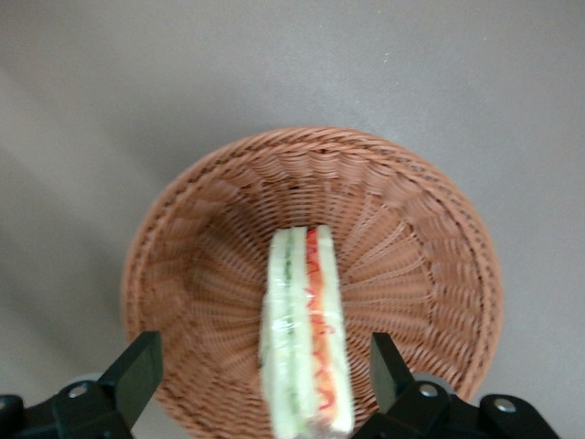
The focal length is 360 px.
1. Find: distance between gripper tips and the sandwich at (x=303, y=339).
76 millimetres
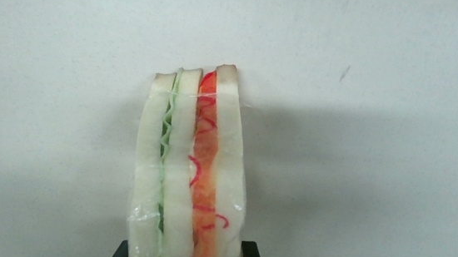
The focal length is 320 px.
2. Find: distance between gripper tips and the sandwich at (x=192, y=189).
45 millimetres
